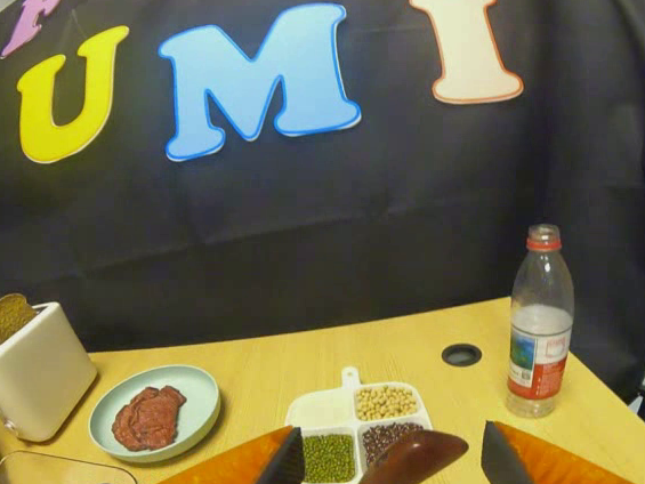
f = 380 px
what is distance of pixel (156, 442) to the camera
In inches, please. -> 14.3 inches
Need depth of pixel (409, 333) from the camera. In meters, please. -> 0.567 meters
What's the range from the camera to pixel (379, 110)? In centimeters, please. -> 60.4 centimeters
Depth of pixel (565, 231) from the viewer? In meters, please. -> 0.594 meters
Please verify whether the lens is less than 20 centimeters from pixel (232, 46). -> No
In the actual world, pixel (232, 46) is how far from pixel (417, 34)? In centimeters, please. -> 33.8 centimeters
